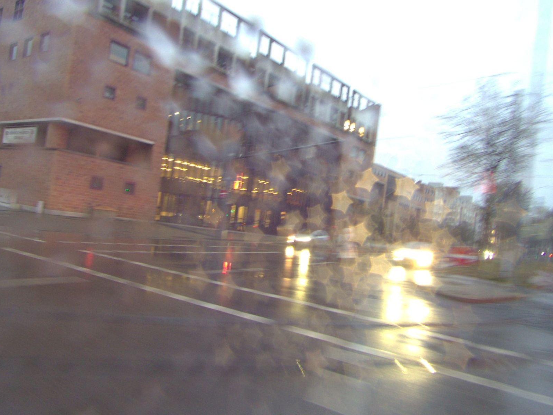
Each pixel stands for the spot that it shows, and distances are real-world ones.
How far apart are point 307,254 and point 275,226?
8.00 metres

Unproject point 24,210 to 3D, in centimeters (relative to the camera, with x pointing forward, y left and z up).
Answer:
(2488, 1862, -24)

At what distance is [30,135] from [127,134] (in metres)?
7.17

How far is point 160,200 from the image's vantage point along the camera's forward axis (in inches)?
1151

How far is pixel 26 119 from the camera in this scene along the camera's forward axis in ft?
85.5

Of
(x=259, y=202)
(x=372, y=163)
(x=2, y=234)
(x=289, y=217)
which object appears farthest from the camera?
(x=372, y=163)

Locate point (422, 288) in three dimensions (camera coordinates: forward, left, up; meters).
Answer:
(10.67, -4.56, -2.45)

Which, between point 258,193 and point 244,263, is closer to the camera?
point 244,263

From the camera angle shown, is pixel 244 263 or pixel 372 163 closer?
pixel 244 263

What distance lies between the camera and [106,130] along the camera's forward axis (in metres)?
25.5

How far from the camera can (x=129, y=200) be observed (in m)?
26.9

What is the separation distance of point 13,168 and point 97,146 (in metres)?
6.55

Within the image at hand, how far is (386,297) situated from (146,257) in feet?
78.0

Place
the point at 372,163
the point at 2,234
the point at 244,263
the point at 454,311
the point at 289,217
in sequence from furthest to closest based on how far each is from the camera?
the point at 372,163 → the point at 289,217 → the point at 2,234 → the point at 244,263 → the point at 454,311

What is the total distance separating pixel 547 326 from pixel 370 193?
143ft

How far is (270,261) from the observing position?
14346 mm

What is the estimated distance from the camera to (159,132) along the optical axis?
92.8 feet

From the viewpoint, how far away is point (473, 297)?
32.2 ft

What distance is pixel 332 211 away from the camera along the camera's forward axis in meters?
45.4

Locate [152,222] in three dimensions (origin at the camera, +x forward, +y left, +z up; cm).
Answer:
(2834, 1033, -123)

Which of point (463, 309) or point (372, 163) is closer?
point (463, 309)

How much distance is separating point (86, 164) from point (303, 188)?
20309 millimetres

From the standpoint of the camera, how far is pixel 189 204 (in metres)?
29.7
